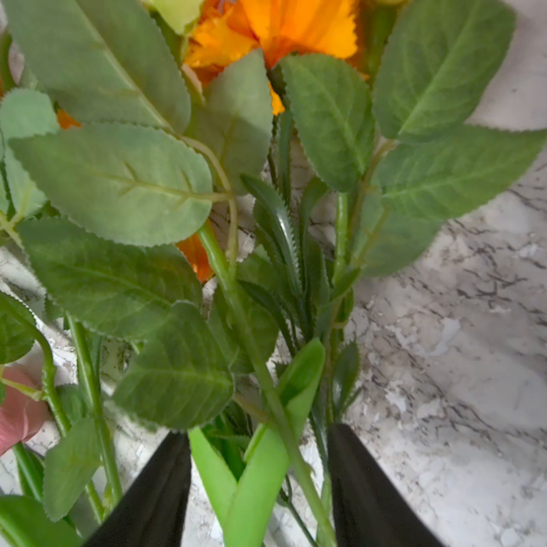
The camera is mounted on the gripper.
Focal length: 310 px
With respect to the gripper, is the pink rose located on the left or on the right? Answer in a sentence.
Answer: The side of the gripper that the pink rose is on is the left.
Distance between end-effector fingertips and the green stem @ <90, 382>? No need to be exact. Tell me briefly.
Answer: Measured from the fingertips, the green stem @ <90, 382> is 8cm away.
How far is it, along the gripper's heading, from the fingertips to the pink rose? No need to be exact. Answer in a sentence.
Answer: In the gripper's forward direction, the gap from the tips to the pink rose measures 4cm.
